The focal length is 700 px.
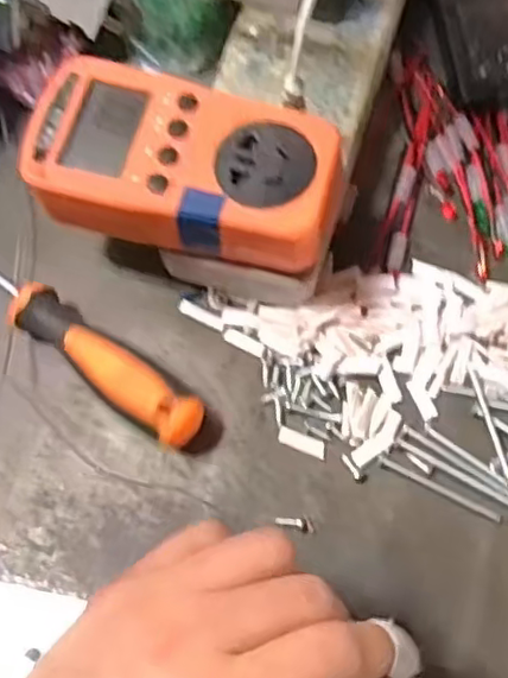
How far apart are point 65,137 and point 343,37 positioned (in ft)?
0.497

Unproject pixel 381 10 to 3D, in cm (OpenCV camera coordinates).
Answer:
(6.8, -16.4, 38.5)

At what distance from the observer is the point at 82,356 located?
327mm

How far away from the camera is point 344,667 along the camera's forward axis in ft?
0.586

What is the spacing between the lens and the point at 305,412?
33.0cm

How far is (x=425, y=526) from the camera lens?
0.305 m

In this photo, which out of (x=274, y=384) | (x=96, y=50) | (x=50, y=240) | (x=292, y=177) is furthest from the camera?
(x=96, y=50)

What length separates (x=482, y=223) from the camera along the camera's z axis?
363mm

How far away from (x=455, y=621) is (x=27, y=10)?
36.6cm

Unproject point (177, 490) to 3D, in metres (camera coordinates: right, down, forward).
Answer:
(-0.034, 0.071, 0.323)

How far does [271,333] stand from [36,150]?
12.4 centimetres

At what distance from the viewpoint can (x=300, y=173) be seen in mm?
305

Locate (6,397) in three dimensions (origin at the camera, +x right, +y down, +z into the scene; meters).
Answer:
(-0.114, 0.030, 0.346)

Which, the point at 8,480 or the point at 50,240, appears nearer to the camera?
the point at 8,480

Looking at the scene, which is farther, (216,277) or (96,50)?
(96,50)

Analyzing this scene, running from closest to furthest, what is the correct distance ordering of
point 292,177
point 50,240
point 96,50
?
point 292,177, point 50,240, point 96,50

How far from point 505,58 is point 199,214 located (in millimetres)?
204

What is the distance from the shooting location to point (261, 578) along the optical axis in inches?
8.07

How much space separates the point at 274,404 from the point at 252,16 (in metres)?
0.197

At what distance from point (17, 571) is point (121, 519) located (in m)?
0.049

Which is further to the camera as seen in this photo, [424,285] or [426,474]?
[424,285]

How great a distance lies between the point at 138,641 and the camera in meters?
0.192

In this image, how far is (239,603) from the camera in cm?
19.7
